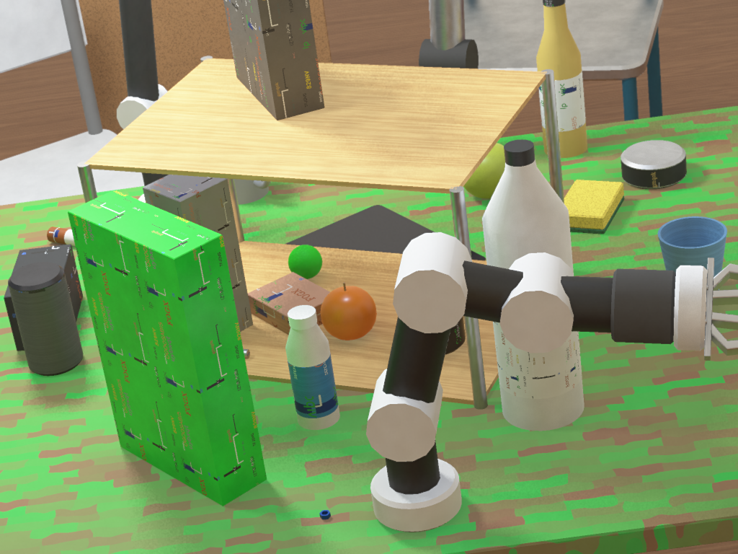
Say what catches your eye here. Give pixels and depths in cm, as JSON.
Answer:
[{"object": "sponge", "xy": [593, 205], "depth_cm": 232.1}]

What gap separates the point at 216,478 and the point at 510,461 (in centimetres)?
30.3

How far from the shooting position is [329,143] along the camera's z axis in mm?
2005

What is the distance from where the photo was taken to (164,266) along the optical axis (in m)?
1.765

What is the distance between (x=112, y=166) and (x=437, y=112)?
366 millimetres

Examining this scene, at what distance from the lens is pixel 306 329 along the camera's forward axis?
1941 mm

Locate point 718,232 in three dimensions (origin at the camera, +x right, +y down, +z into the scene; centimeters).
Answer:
(40.6, -5.1, 212.7)

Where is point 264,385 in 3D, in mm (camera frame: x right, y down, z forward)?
(-119, 123, 2083)

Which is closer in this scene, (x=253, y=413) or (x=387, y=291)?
(x=253, y=413)

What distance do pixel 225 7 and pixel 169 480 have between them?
579mm

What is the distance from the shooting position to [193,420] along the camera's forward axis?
1.853 metres

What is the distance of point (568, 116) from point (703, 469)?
0.769 m

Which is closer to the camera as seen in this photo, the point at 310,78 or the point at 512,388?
the point at 512,388

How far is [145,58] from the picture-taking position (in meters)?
2.363

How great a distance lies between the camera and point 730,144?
8.151ft

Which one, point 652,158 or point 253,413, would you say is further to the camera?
point 652,158

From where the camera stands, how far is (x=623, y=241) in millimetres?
2280

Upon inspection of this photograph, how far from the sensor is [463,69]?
214.4cm
